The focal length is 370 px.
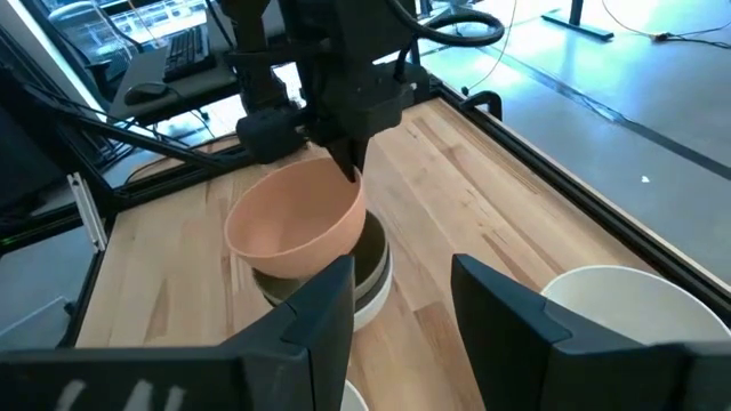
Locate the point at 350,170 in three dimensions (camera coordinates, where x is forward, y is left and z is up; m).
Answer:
(0.393, 0.023, 0.038)

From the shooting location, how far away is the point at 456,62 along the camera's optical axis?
3.009 metres

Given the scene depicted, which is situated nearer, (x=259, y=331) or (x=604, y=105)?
(x=259, y=331)

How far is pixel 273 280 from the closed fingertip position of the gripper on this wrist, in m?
0.290

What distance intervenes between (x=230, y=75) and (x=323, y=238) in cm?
93.3

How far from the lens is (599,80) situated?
7.726ft

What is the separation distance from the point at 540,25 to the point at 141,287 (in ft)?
11.917

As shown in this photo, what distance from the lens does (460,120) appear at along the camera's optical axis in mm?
753

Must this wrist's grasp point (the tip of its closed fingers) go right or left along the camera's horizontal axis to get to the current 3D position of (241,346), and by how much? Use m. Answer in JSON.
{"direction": "left", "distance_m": 0.031}

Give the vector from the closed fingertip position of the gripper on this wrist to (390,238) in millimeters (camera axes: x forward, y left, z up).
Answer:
(446, -16, -29)

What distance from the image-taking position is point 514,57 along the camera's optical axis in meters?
2.845

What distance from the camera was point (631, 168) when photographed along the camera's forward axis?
172.9 centimetres

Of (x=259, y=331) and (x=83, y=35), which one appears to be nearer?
(x=259, y=331)

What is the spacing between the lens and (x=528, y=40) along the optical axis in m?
3.020

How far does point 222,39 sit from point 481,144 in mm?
833

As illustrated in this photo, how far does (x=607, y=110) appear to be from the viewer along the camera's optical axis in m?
2.099

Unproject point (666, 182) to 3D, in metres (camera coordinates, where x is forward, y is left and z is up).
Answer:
(1.620, -1.298, 0.107)

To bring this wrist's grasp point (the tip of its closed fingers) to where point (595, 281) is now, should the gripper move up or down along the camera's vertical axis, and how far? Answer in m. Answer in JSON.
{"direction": "down", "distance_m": 0.057}

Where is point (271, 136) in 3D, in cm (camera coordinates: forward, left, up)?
(31.7, 8.6, 6.0)

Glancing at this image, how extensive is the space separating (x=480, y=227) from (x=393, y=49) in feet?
1.113

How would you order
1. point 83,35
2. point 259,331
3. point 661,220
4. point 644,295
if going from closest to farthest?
point 259,331, point 644,295, point 661,220, point 83,35

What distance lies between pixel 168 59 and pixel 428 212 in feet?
3.535

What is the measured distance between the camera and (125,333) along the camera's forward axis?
51.9 centimetres

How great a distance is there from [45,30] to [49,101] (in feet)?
10.375

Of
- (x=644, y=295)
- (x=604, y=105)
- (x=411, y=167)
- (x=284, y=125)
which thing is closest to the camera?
(x=284, y=125)

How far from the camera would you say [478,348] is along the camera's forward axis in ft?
0.284

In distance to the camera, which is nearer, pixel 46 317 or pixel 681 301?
pixel 681 301
